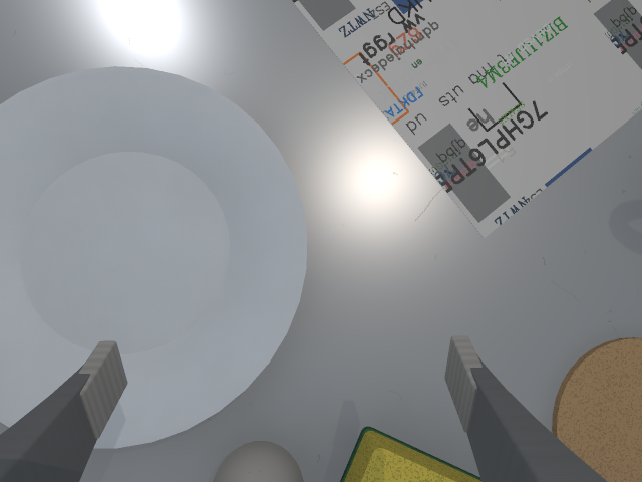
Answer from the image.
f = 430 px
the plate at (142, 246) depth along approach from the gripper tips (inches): 3.5
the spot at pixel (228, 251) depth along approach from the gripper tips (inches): 3.5
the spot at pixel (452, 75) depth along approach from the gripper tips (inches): 6.0
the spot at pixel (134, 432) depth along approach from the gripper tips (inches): 1.3
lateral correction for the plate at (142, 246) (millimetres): left 76
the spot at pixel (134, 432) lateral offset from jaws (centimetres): left 7.1
